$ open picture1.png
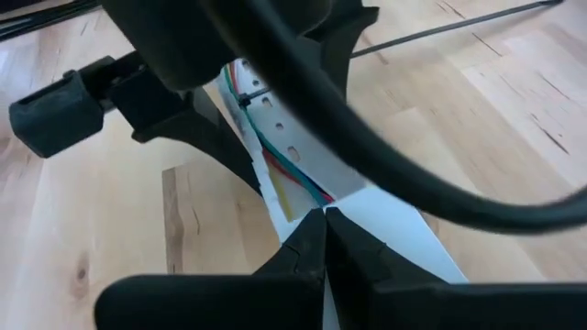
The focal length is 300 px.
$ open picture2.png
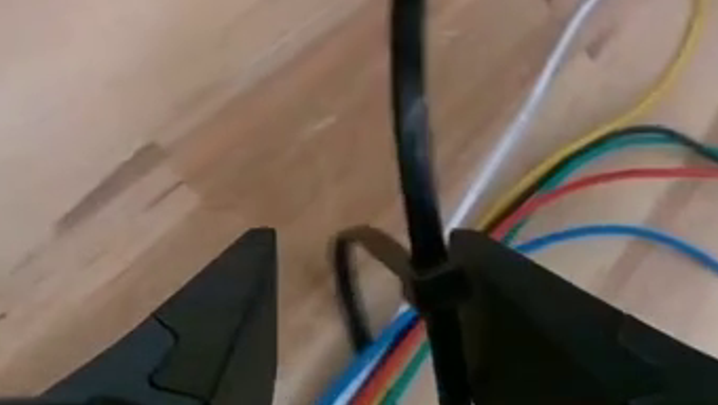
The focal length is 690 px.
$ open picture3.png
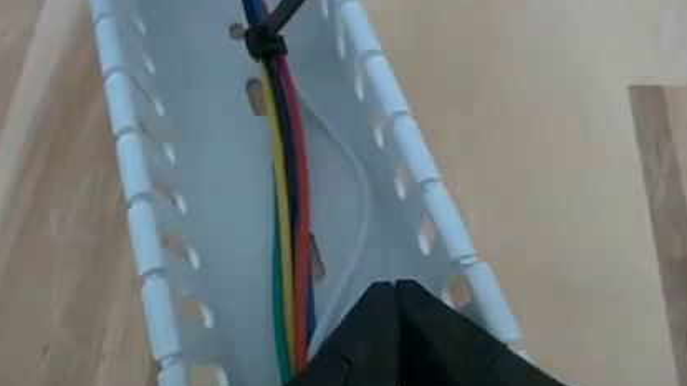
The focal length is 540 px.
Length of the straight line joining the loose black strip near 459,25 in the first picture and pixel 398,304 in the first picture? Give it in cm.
Around 21.6cm, point to point.
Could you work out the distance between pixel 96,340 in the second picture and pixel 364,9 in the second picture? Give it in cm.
I get 10.6cm.
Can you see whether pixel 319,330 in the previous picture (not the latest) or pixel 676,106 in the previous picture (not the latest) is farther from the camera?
Pixel 676,106 in the previous picture (not the latest) is deeper.
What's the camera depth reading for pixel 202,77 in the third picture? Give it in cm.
16.2cm or so.
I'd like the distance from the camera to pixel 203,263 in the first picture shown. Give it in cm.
Close to 14.6cm.
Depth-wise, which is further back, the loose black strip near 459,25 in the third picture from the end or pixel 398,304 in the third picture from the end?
Farther: the loose black strip near 459,25 in the third picture from the end
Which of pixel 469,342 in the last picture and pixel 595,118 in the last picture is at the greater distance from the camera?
Probably pixel 595,118 in the last picture.
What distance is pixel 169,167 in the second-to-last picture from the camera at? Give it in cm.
About 14.8cm from the camera.
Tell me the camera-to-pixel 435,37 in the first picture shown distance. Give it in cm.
Maybe 19.8cm.
